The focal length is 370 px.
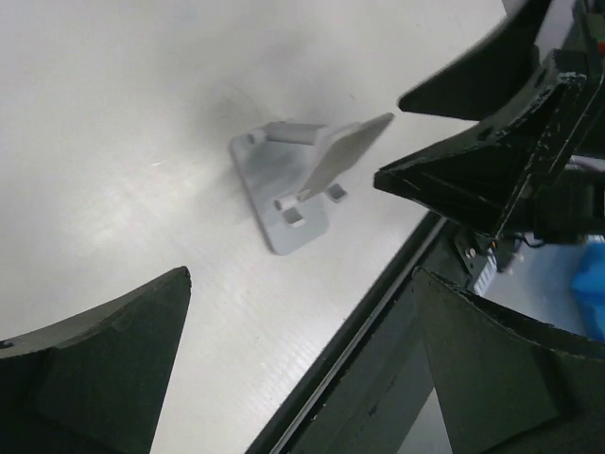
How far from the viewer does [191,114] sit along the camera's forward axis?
0.29m

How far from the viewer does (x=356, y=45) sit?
39.0cm

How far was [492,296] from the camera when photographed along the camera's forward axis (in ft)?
1.77

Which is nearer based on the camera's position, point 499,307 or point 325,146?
point 499,307

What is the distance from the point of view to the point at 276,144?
1.092ft

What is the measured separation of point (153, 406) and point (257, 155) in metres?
0.24

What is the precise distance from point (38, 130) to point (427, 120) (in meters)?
0.40

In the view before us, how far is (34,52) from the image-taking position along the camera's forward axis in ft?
0.76

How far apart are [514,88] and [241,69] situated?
212mm

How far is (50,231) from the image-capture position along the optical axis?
23.5 cm

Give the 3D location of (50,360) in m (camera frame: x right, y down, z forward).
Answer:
(-0.048, 0.024, 0.069)

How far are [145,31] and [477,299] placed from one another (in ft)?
0.94

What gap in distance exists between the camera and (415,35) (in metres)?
0.45

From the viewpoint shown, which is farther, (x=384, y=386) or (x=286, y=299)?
(x=384, y=386)

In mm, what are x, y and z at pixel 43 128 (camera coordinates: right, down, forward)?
(-166, -67, 234)

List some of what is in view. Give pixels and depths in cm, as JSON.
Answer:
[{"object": "grey stand", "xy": [283, 203], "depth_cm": 32.0}]

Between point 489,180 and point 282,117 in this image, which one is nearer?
point 489,180

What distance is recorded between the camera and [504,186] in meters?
0.20
